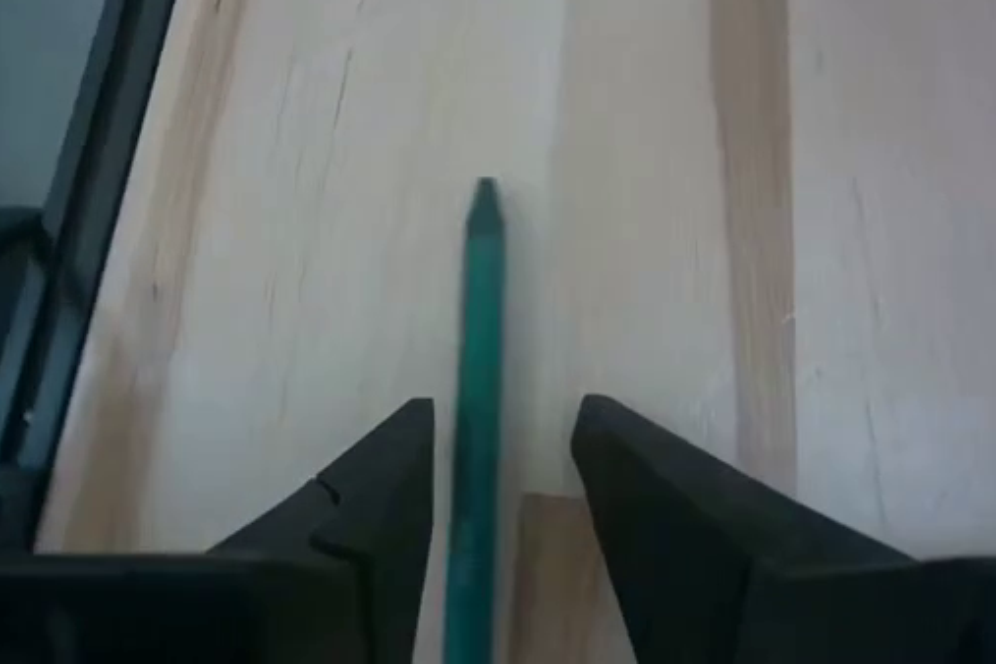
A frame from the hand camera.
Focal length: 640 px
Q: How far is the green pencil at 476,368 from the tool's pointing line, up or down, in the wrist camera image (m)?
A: 0.012 metres up.
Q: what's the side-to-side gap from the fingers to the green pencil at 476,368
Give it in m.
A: 0.006 metres to the left.
